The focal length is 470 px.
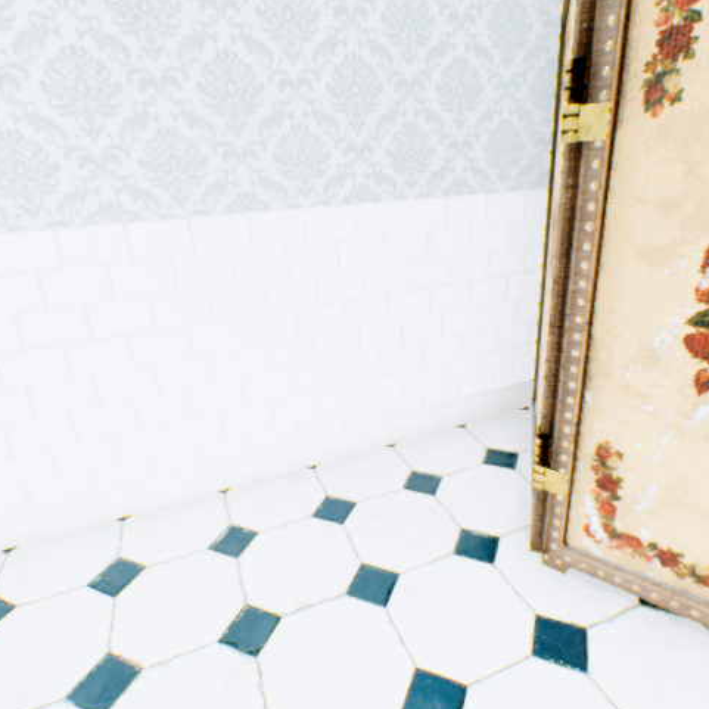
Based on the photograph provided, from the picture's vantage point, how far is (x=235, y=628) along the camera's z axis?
1.48 m

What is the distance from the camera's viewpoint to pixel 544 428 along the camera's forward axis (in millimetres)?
1495

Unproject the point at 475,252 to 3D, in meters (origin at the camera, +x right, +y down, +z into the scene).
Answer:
(0.57, -0.48, 2.22)

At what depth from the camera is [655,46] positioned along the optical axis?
39.7 inches

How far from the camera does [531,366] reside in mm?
2575

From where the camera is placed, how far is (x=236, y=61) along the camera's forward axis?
5.33 feet

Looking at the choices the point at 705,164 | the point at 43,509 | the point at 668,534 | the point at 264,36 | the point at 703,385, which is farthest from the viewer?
the point at 43,509

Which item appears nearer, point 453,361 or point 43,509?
point 43,509

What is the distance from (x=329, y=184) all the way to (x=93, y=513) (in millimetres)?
1652

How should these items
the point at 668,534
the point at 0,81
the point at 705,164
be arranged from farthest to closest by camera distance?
the point at 0,81 > the point at 668,534 > the point at 705,164

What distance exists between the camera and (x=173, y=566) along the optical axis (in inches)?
68.2

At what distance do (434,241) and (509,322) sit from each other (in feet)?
2.08

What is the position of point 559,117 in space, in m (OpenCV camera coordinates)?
(0.84, -0.97, 1.91)

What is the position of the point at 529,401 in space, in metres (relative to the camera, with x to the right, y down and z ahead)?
(0.99, 0.26, 2.64)

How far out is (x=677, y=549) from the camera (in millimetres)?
1334

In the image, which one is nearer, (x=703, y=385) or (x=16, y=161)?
(x=703, y=385)

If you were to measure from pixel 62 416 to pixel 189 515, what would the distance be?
63cm

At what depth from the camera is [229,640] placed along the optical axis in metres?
1.44

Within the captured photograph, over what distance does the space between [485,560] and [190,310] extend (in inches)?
56.2

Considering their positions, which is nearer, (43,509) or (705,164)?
(705,164)

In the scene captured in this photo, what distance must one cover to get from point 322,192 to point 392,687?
1.67 metres

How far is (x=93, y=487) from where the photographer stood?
1932 millimetres

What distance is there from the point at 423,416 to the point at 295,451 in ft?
2.21
